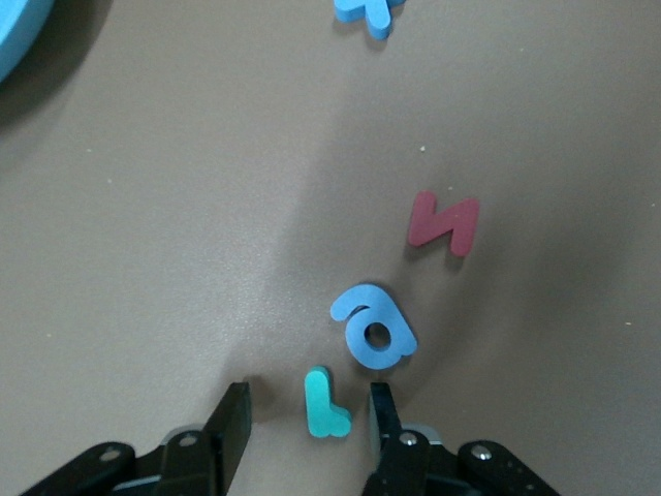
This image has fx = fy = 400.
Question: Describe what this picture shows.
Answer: Several colourful letter shapes lie on a plain grey surface, with the two black fingers of a gripper reaching in from the bottom edge and parts of other blue objects at the top.

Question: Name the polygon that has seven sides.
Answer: A heptagon

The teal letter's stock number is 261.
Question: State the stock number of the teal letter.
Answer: The teal letter's stock number is 261.

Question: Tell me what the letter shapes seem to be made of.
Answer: They seem to be made of plastic or foam.

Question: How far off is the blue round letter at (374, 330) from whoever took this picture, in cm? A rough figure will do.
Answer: 16

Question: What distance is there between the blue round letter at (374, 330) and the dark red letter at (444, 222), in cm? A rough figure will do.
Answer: 5

